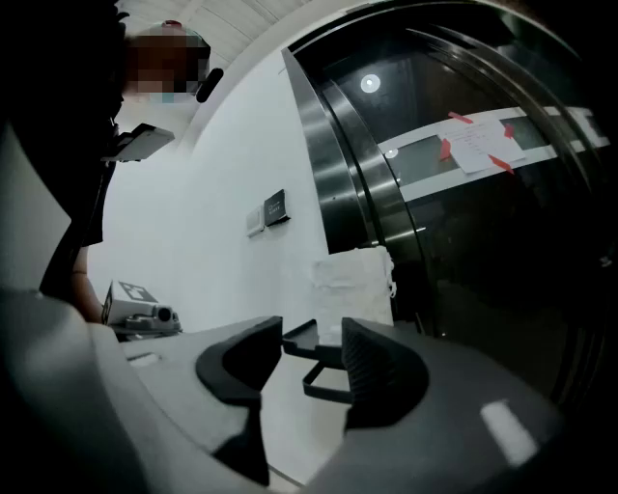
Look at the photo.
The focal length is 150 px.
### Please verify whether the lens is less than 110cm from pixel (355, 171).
Yes.

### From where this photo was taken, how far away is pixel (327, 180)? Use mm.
Approx. 272mm.

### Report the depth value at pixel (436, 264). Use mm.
Approx. 316mm.

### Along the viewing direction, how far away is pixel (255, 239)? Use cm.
Approx. 44.7cm.

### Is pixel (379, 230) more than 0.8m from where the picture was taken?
No.

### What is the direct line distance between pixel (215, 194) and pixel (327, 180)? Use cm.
Approx. 67.3cm.

